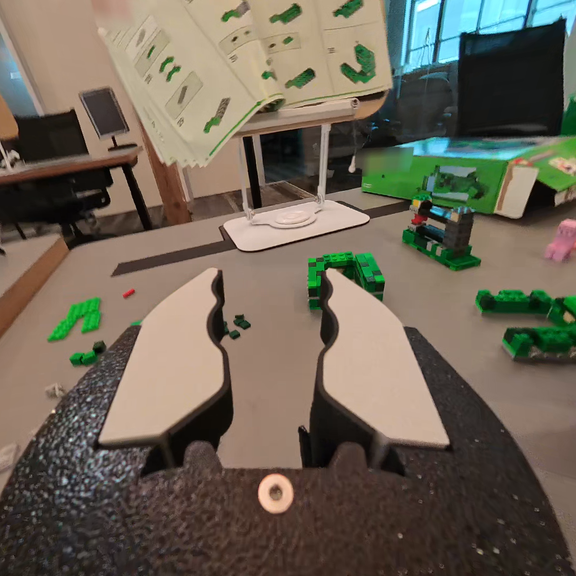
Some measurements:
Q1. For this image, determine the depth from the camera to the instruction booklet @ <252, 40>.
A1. 33.9 centimeters.

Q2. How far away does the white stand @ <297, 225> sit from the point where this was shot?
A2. 48.2 centimeters.

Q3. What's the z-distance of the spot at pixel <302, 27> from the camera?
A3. 39.3 centimeters.

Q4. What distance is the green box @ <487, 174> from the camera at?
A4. 43.3 centimeters.

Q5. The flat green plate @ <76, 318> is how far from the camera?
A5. 31.4 centimeters.

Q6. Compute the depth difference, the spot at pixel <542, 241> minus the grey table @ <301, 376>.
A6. 14.7 centimeters.

